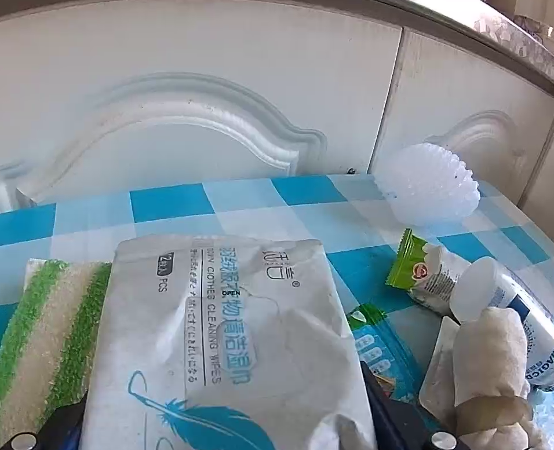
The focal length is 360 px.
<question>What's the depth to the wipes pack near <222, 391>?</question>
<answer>87 millimetres</answer>
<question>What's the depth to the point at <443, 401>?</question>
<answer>132 millimetres</answer>
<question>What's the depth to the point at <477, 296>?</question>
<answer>161 millimetres</answer>
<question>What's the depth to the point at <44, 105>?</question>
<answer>194 millimetres</answer>
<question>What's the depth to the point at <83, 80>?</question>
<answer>199 millimetres</answer>
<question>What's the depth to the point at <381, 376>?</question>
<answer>143 millimetres</answer>
